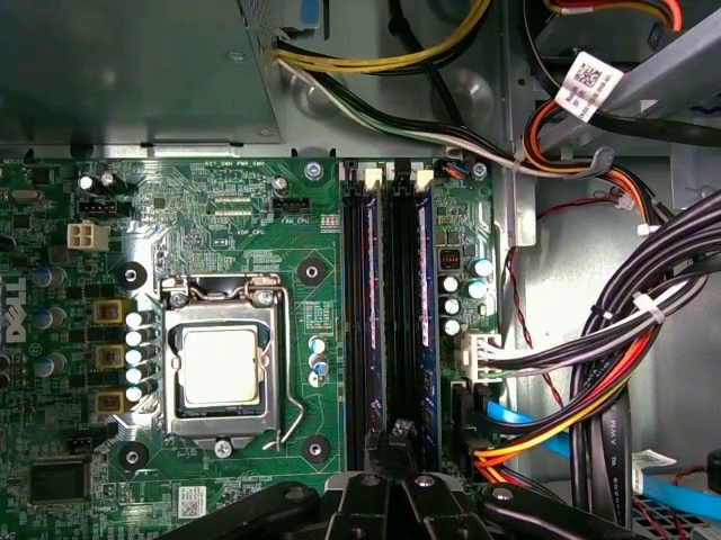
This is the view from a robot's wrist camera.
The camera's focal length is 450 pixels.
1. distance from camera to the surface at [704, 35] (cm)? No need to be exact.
10 cm
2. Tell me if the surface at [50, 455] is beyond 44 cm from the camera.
Nope
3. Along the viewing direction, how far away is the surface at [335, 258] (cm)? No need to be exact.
19 cm
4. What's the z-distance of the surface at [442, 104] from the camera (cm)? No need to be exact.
21 cm
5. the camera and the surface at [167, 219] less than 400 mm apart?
Yep
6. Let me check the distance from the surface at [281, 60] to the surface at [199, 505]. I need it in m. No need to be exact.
0.19 m
